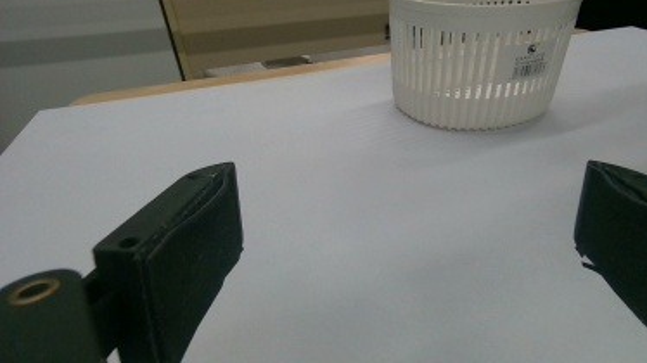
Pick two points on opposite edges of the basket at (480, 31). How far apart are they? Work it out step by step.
Actual span ≈ 14.2 cm
Edge pixels: (389, 27), (558, 70)
Span in pixels = sqrt((558 - 389)^2 + (70 - 27)^2) = 174 px
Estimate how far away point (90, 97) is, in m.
0.449
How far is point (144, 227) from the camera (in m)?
0.064
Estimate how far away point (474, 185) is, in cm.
25.0
